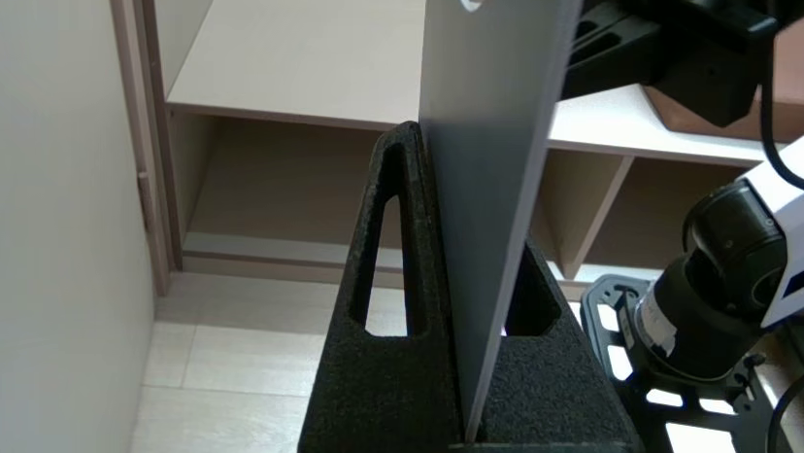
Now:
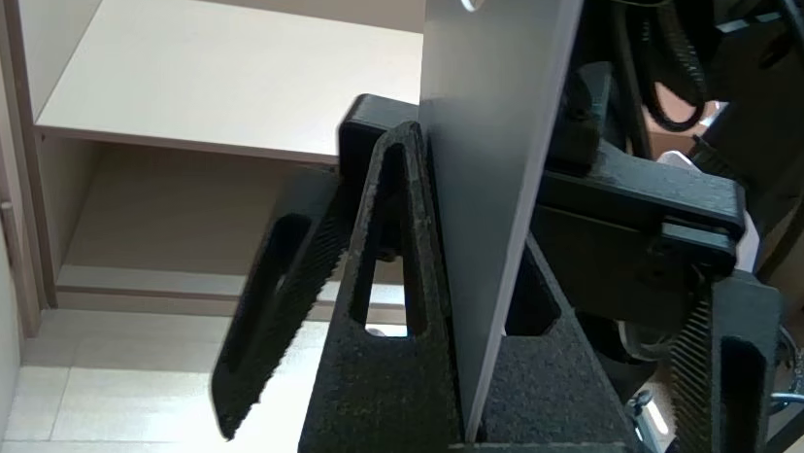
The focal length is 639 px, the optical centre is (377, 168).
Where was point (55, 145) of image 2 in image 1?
[183, 120]
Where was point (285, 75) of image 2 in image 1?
[389, 51]
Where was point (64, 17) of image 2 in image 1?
[188, 3]
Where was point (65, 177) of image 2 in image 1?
[190, 150]
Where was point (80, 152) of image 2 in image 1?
[203, 126]
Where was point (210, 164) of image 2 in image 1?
[317, 140]
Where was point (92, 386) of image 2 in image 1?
[216, 342]
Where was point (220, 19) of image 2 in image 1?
[326, 0]
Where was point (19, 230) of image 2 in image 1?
[153, 197]
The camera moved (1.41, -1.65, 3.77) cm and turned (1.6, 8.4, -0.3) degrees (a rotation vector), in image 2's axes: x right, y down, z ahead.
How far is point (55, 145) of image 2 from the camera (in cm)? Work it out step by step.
Match in image 1: (183, 120)
Lens distortion: small
Without the rotation = (183, 120) rotated by (-1.6, -8.4, 0.3) degrees = (76, 134)
Parallax in x = 76 - 55 = 21 px
Pixels from centre = 76 - 377 = -301 px
Depth = (focal length * move right - pixels from centre * move ahead) / parallax = (639 * 1.41 - (-301) * 3.77) / 21 = (900.99 - (-1134.77)) / 21 = 2035.76 / 21 = 96.9 cm
